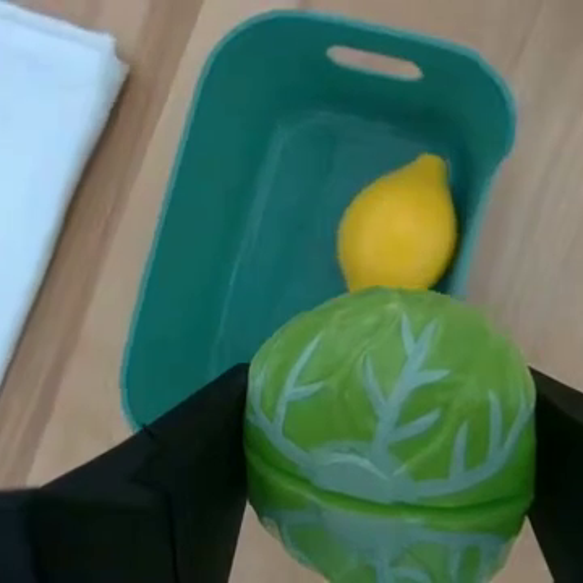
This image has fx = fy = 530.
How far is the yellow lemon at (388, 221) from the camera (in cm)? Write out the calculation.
True size: about 4.1 cm
Edges: (340, 224), (455, 219)
Apparent size = sqrt((455 - 340)^2 + (224 - 219)^2) = 115 px
Distance from the camera = focal length * true size / apparent size = 530 * 4.1 / 115 = 18.9 cm
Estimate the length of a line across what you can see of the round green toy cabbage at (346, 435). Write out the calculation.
True size: about 4.4 cm
Edges: (245, 435), (533, 435)
Apparent size = 533 - 245 = 288 px
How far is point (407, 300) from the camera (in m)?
0.083
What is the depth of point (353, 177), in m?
0.221
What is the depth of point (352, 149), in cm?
22.1
